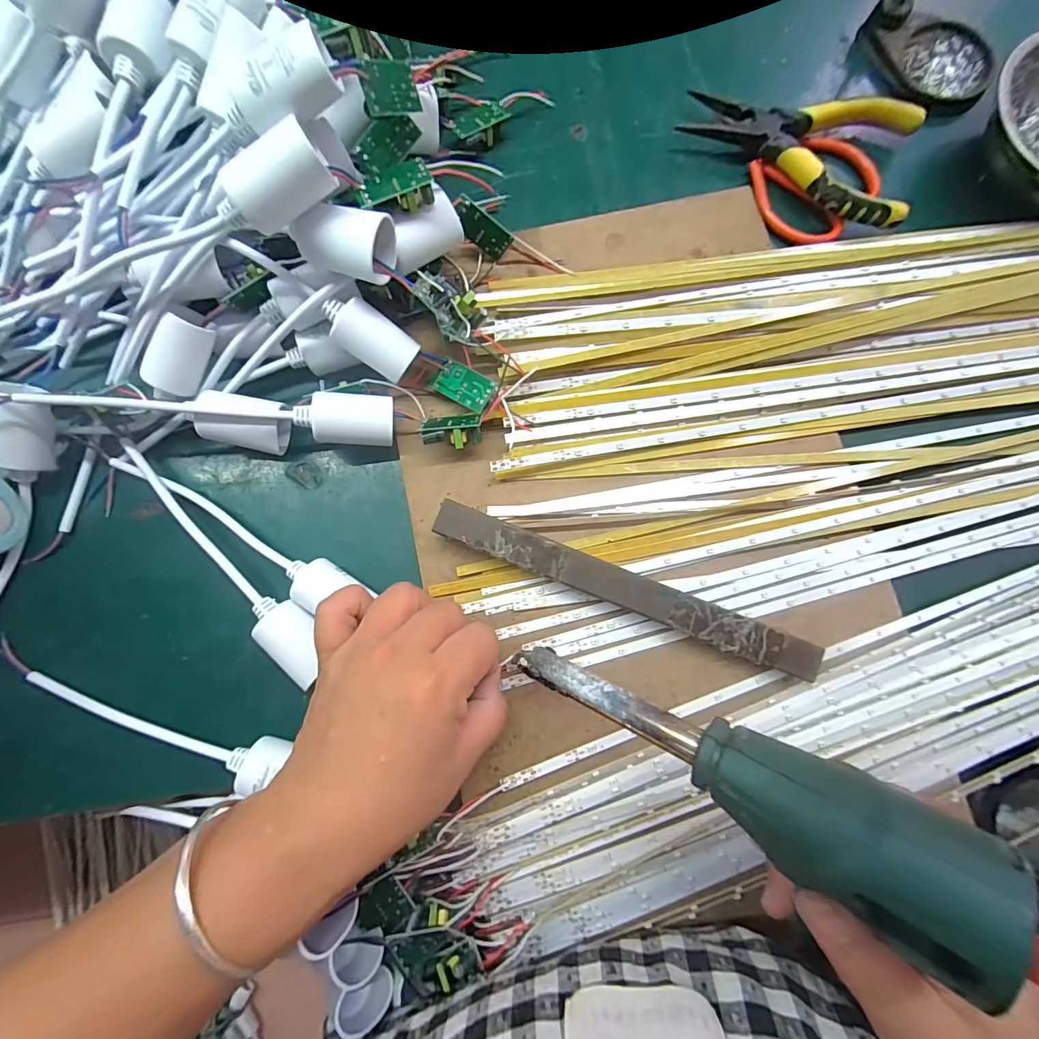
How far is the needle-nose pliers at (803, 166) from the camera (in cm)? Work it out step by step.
Edges: (691, 90), (917, 130)
True size across the line of sight ≈ 15.1 cm
Size in the image = √((917 − 691)² + (130 − 90)²) = 230 px
Focal length ≈ 450 px
Distance = focal length × true size / size in the image = 450 × 15.1 / 230 = 29.5 cm
